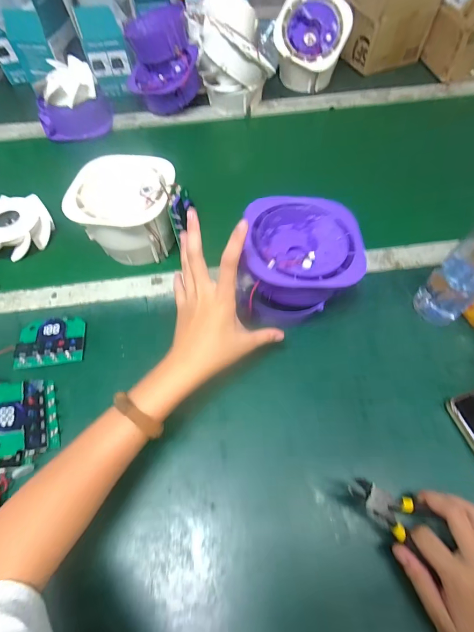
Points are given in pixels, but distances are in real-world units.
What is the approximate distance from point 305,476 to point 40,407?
12.15 inches

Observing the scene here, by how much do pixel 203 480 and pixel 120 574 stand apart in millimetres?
111

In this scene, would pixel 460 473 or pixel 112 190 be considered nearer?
pixel 460 473

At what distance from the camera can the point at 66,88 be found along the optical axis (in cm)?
60.1

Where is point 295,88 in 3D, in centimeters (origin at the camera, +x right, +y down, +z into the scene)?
(12.8, -49.6, 70.6)

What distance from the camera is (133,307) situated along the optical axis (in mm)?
452

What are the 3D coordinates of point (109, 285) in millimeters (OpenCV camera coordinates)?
(-186, -44, 472)

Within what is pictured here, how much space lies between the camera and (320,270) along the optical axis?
0.360 meters

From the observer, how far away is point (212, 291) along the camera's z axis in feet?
1.083

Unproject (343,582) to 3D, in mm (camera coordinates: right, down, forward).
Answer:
(100, 251, 304)

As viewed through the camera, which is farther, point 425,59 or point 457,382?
point 425,59

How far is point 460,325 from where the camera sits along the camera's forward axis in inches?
16.74

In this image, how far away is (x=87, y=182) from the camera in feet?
1.491

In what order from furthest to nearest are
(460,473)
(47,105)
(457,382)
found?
(47,105), (457,382), (460,473)

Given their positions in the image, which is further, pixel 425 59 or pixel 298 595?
pixel 425 59

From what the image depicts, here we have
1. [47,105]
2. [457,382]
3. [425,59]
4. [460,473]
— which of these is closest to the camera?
[460,473]

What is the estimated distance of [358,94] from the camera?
0.692 meters

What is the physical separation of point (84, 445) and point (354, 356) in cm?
31.7

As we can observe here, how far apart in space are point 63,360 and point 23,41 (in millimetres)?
670

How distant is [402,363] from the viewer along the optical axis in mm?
403

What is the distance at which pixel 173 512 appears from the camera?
333mm

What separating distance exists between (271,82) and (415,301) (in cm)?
62.6

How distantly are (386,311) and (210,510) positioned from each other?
0.328 meters
